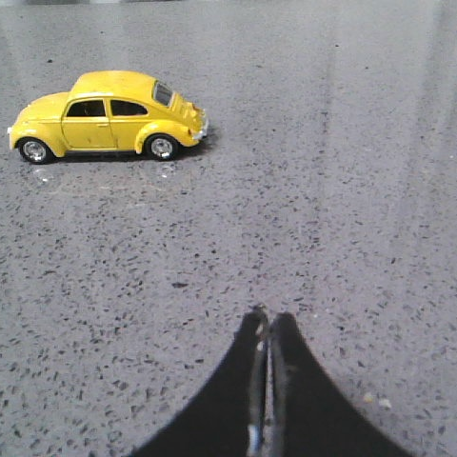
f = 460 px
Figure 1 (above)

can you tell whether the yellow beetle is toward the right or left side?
Left
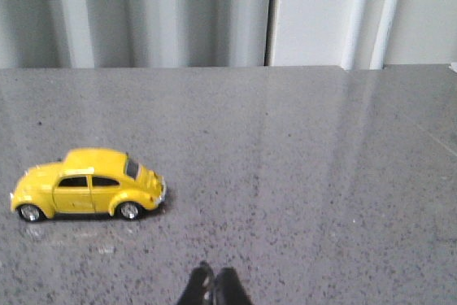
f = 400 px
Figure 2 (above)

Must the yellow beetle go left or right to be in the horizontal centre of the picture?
Right
